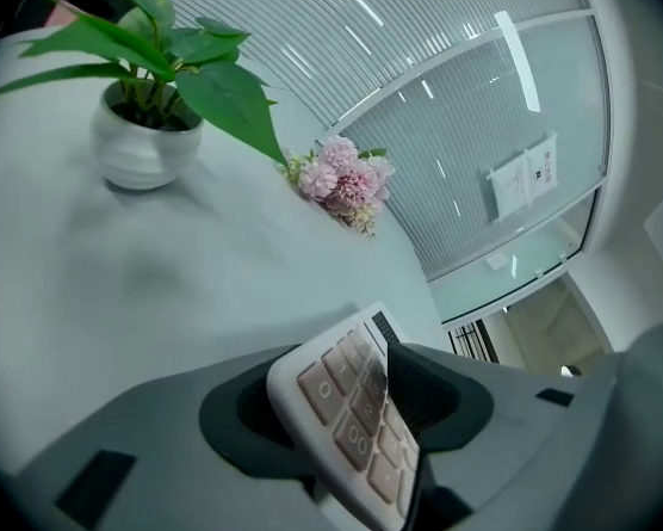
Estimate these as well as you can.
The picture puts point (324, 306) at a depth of 0.156 metres.
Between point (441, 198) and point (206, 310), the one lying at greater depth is point (441, 198).
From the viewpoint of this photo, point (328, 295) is 0.167 metres away.
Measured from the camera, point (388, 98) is 0.488 metres away.
